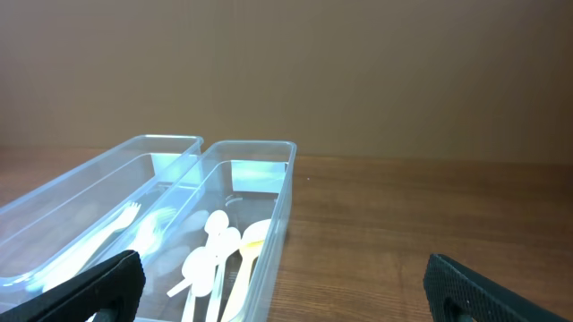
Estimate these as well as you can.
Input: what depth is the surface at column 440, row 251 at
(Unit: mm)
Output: 361 millimetres
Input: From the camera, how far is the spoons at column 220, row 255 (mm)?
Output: 353 millimetres
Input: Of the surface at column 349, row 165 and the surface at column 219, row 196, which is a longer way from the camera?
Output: the surface at column 349, row 165
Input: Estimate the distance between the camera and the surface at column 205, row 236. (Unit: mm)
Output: 404 millimetres
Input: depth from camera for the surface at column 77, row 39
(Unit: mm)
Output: 625 millimetres
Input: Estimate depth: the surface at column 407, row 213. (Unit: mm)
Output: 437 millimetres
